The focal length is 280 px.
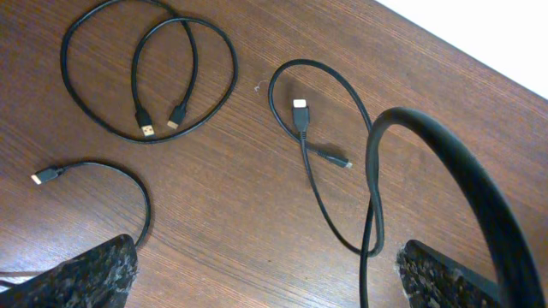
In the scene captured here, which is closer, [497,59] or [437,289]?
[437,289]

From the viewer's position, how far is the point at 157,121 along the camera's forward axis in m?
0.35

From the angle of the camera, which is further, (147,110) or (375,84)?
(375,84)

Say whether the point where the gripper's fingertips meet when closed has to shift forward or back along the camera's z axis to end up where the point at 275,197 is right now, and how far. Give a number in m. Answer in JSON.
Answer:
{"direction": "forward", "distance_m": 0.272}

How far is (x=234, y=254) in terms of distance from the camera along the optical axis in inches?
14.25

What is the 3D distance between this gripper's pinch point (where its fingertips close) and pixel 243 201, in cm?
27.2

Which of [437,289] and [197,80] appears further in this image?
[197,80]

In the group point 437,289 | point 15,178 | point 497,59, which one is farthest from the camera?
point 497,59

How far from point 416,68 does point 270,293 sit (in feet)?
1.21

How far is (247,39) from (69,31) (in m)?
0.22

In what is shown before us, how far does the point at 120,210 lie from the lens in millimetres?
349

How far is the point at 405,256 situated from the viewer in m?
0.10

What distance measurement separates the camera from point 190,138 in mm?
357

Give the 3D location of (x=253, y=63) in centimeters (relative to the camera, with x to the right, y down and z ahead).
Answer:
(-2.8, -11.9, 36.5)

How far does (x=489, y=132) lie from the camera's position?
395 mm

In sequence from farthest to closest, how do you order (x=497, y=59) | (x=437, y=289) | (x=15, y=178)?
(x=497, y=59), (x=15, y=178), (x=437, y=289)

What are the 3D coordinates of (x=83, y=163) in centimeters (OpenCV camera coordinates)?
(-23.8, 1.2, 34.3)

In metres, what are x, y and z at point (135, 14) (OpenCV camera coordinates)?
(-0.177, -0.178, 0.352)

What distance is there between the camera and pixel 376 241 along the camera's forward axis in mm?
378

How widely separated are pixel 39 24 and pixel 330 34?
36.7cm

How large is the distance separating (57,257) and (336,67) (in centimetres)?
43.1

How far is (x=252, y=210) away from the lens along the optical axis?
36.4cm

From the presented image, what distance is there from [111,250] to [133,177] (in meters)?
0.30

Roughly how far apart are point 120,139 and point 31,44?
0.16m

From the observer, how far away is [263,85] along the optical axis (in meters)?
0.37

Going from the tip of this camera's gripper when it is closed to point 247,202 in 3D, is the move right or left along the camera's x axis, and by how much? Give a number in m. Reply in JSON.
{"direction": "left", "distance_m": 0.034}

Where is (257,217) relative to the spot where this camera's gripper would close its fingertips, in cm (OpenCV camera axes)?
(-2.2, 4.9, 26.9)
